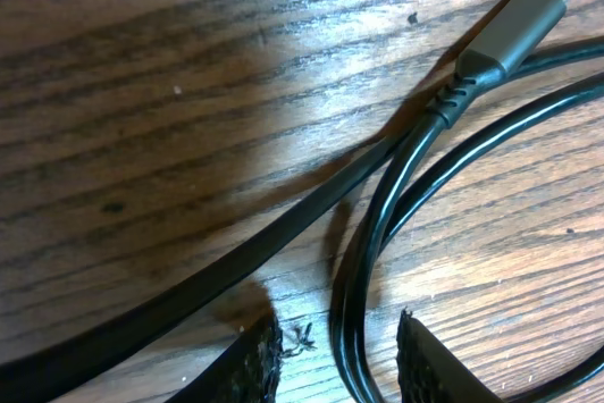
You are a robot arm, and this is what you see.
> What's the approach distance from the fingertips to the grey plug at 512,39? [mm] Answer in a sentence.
The remaining forward travel before the fingers are even with the grey plug at 512,39 is 17 mm.
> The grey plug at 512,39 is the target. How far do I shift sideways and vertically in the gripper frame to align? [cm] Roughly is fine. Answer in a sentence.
The alignment correction needed for the grey plug at 512,39 in the gripper frame is 4 cm right and 7 cm up.
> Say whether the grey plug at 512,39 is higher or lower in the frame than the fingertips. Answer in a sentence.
In the frame, the grey plug at 512,39 appears higher than the fingertips.
